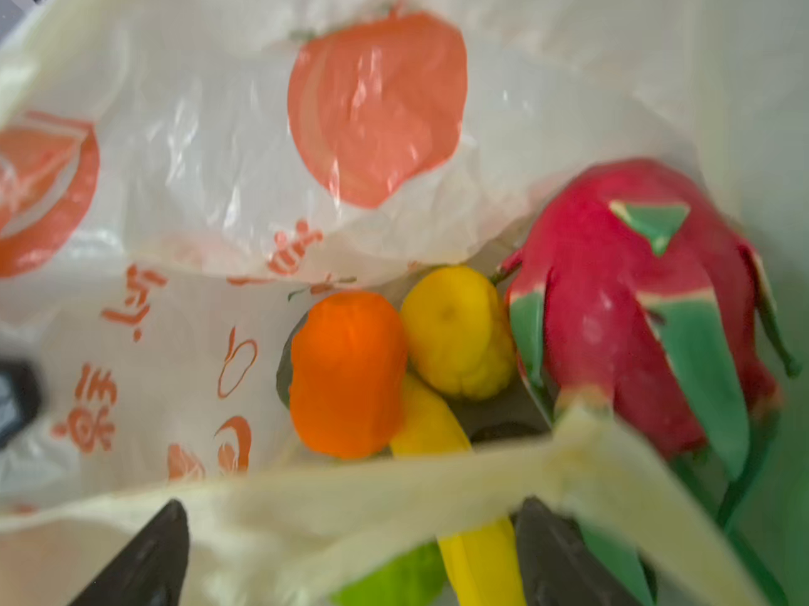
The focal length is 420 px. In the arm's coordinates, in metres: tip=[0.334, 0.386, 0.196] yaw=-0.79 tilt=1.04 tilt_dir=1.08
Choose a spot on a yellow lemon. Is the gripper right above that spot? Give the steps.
Yellow lemon: at (456, 333)
Spot straight below the gripper: (454, 524)
Error right in the picture: about 0.008 m
Error up in the picture: about 0.079 m
Picture right, in the arm's axes = (cos(yaw), sin(yaw)) = (cos(-0.79), sin(-0.79)) = (0.704, -0.710)
Picture up, in the arm's axes = (-sin(yaw), cos(yaw)) = (0.710, 0.704)
Move = error right * picture right + error up * picture up = 0.008 * (0.704, -0.710) + 0.079 * (0.710, 0.704) = (0.062, 0.050) m
Target = tip + move = (0.334, 0.386) + (0.062, 0.050) = (0.396, 0.436) m
Distance to move = sqrt(0.062^2 + 0.050^2) = 0.080 m
Lined up (within 0.02 m)? 0.080 >= 0.02, so no
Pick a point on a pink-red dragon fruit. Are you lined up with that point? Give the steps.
Pink-red dragon fruit: at (625, 312)
Spot straight below the gripper: (454, 524)
Error right in the picture: about 0.076 m
Error up in the picture: about 0.063 m
Picture right, in the arm's axes = (cos(yaw), sin(yaw)) = (cos(-0.79), sin(-0.79)) = (0.704, -0.710)
Picture up, in the arm's axes = (-sin(yaw), cos(yaw)) = (0.710, 0.704)
Move = error right * picture right + error up * picture up = 0.076 * (0.704, -0.710) + 0.063 * (0.710, 0.704) = (0.098, -0.010) m
Target = tip + move = (0.334, 0.386) + (0.098, -0.010) = (0.432, 0.376) m
Distance to move = sqrt(0.098^2 + (-0.010)^2) = 0.099 m
Lined up (within 0.02 m)? 0.099 >= 0.02, so no
